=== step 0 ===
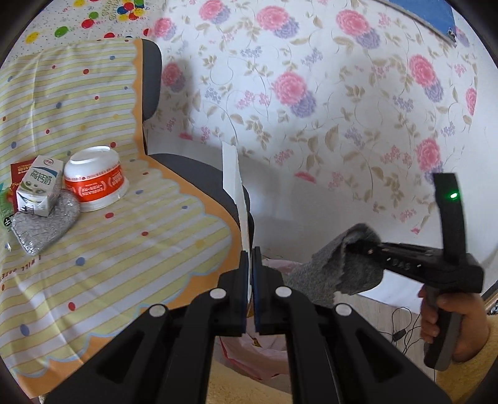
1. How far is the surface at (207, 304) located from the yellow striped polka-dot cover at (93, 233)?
23.9 centimetres
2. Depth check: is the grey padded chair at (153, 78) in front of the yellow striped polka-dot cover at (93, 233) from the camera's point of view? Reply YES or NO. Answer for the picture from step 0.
NO
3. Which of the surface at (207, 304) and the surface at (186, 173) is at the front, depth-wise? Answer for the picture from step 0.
the surface at (207, 304)
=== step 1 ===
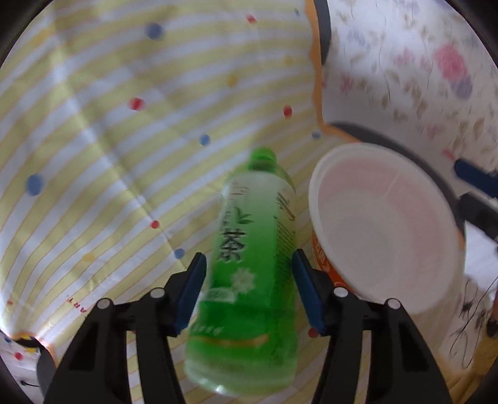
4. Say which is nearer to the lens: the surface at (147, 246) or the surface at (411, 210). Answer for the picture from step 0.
the surface at (147, 246)
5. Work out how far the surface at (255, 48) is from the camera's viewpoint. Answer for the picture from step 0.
45.5 centimetres
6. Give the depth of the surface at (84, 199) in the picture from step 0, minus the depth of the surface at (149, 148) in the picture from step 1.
8.9 centimetres
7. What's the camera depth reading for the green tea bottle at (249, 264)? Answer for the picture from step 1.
10.8 centimetres
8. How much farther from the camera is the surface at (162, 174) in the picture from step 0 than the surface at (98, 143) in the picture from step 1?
26.1 centimetres
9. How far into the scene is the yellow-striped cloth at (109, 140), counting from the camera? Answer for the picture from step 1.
10.4 centimetres
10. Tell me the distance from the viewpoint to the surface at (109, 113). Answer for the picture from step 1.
9.3 centimetres
